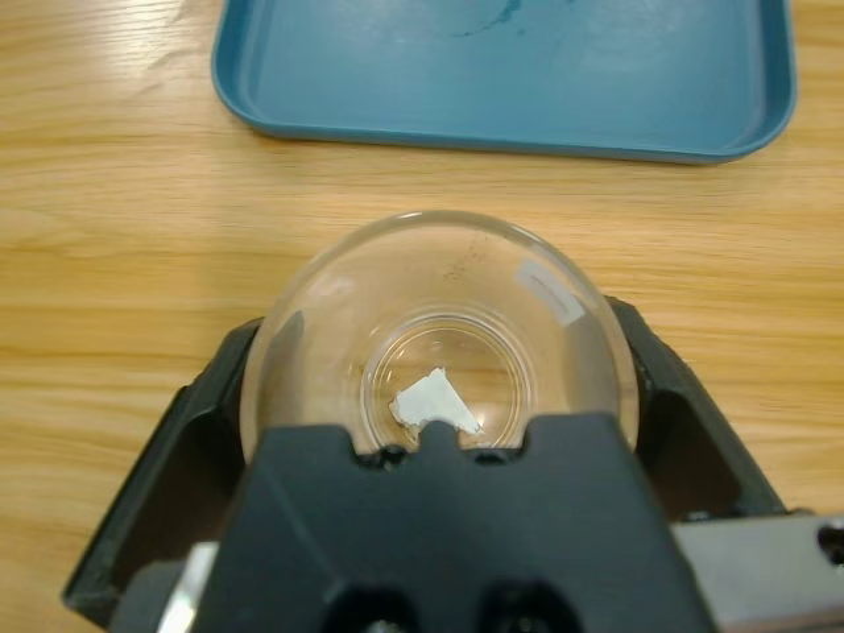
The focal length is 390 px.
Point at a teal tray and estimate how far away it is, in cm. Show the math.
Location: (508, 73)
Endpoints: (214, 81), (795, 81)
Span in the image = 795 - 214 = 581 px
Physical span ~ 23.8 cm
Depth = focal length * physical span / span in the image = 390 * 23.8 / 581 = 16.0 cm
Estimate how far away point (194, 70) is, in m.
0.179
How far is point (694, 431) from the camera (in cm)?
7.5
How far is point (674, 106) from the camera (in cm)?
15.9
